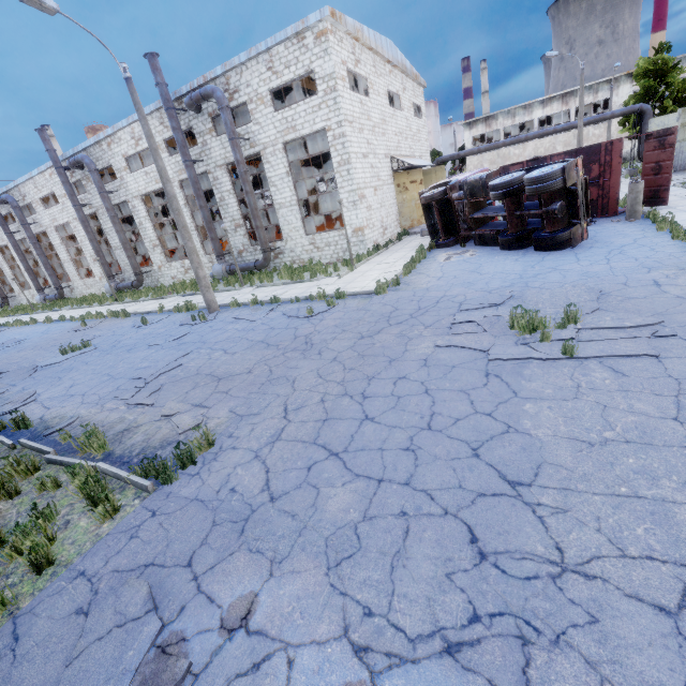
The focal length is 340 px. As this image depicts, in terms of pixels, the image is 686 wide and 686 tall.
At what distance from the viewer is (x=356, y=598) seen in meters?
2.93

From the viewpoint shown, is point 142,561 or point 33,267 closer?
point 142,561

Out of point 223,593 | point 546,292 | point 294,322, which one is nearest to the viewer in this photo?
point 223,593

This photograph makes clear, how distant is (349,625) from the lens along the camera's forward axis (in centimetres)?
276

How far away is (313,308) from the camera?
467 inches

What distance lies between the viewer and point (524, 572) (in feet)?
9.30

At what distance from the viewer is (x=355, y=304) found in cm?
1127

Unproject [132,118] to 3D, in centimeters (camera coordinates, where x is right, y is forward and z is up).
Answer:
(-1393, 2269, 1485)

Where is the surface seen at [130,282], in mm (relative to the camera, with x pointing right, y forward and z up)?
(-17941, 28922, 5107)

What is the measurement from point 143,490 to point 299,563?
284 cm

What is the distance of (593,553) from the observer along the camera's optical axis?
2.86 m

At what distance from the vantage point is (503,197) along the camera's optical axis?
12695 mm

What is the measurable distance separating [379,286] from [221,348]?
5478 mm

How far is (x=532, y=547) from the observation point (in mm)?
3012

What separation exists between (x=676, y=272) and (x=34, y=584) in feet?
41.5

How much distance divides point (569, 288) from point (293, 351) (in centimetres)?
687

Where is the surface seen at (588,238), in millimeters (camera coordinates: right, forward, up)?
(9133, 12734, 3880)

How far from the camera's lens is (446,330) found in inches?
305

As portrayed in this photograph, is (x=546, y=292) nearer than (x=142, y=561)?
No

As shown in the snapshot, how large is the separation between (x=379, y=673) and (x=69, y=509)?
4761 mm

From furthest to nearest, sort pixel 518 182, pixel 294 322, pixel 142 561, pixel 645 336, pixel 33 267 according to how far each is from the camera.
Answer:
pixel 33 267 → pixel 518 182 → pixel 294 322 → pixel 645 336 → pixel 142 561

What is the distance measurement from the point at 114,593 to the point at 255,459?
203 centimetres

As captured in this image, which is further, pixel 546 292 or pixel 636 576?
pixel 546 292
